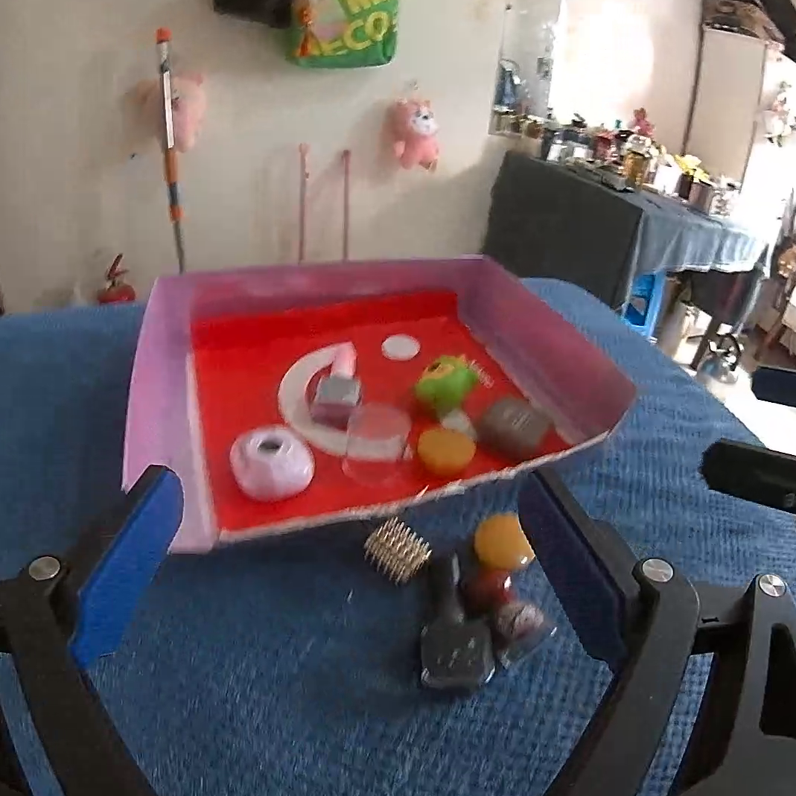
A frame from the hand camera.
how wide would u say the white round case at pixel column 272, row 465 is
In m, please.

approx. 0.048 m

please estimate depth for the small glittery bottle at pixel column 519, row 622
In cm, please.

approx. 17.4 cm

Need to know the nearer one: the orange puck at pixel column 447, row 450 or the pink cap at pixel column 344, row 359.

the orange puck

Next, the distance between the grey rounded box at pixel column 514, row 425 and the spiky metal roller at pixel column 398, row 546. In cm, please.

approx. 13.2 cm

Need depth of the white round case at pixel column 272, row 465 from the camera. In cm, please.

approx. 24.8 cm

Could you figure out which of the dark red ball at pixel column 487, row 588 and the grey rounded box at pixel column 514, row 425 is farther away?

the grey rounded box

